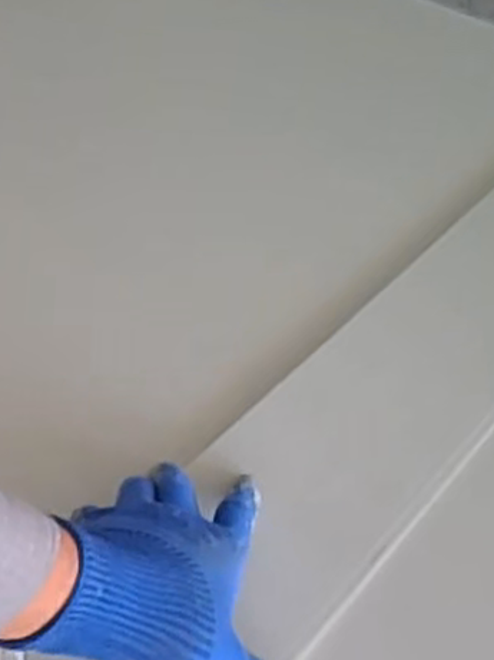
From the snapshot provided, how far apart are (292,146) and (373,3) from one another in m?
0.203

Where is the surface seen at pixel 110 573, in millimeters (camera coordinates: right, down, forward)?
(-59, 107, 432)

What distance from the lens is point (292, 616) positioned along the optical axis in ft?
1.793

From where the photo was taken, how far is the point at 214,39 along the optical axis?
1.168 metres

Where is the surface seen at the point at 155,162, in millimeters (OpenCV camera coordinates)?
(-128, -235, 1281)

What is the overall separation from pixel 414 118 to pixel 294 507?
62.6cm

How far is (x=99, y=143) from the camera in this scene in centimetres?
132.3

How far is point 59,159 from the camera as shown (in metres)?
1.314

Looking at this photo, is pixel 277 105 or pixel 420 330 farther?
pixel 277 105

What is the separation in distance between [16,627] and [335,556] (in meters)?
0.228

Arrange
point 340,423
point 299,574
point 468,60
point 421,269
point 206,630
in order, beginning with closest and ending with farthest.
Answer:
point 206,630, point 299,574, point 340,423, point 421,269, point 468,60

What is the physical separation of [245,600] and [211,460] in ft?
0.300

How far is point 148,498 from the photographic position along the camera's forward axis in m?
0.533

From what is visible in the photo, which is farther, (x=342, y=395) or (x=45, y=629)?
(x=342, y=395)

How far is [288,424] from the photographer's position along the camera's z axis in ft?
2.033

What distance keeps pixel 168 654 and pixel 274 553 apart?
5.53 inches

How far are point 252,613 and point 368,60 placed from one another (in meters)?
0.746

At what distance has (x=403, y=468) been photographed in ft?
1.999

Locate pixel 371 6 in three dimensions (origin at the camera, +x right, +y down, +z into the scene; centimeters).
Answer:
(15.2, -39.8, 108.3)

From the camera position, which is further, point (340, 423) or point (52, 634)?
point (340, 423)

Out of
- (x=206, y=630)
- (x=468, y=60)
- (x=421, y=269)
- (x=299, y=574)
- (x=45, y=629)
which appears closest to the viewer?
(x=45, y=629)

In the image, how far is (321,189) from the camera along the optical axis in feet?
3.645

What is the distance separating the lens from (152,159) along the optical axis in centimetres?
128.4
